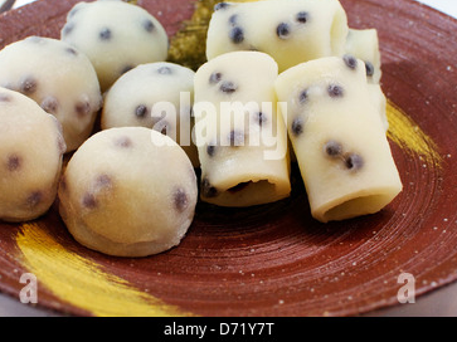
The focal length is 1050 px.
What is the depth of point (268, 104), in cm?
36.8
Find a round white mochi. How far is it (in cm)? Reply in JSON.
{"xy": [129, 193], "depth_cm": 34.1}
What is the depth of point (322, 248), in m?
0.355
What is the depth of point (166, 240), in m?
0.352
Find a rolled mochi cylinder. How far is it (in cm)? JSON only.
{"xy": [338, 138], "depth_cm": 35.3}
